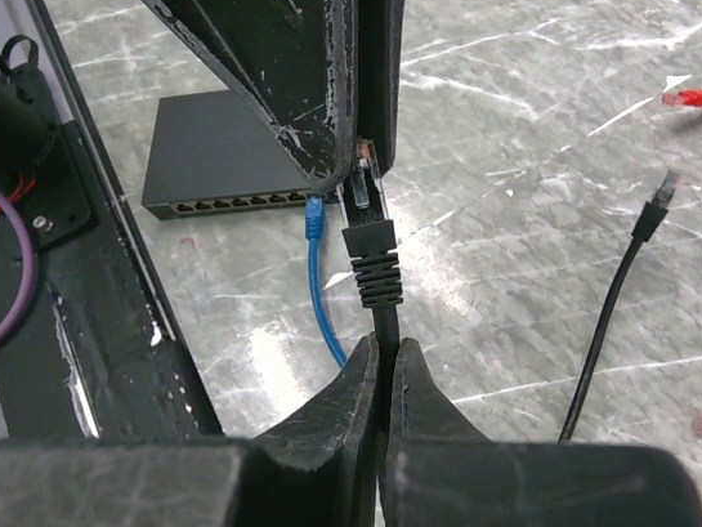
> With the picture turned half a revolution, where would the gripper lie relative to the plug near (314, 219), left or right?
left
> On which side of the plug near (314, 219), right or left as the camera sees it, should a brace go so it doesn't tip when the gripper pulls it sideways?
right
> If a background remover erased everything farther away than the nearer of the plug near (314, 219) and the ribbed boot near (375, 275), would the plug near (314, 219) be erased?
yes
